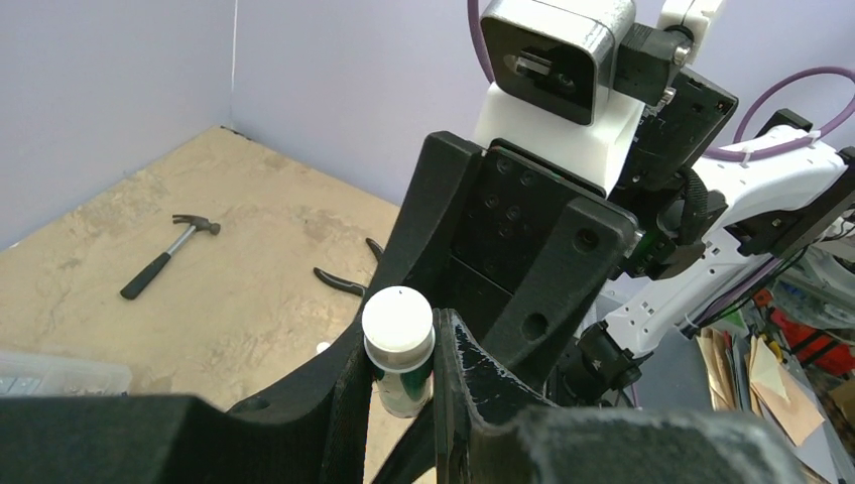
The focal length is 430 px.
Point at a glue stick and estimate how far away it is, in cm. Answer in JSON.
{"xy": [399, 340], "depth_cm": 10.6}
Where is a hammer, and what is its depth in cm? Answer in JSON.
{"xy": [200, 224], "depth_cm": 65.2}
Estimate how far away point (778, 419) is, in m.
0.731
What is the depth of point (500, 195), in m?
0.163
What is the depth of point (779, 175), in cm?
32.8
